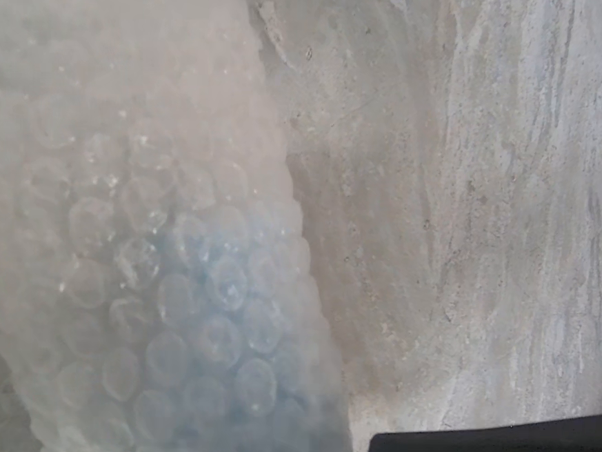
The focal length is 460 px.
(1) Could you estimate how far point (344, 361) is from the camera, in centimetres?
Solution: 18.7
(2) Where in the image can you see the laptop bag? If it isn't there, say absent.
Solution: absent
(3) From the camera, how far is point (292, 141), in centimetres?
Solution: 17.4
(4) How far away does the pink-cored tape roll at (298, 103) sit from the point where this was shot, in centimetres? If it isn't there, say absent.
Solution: absent
(5) Point to the bubble wrap. If it isn't there, say absent.
Solution: (69, 106)
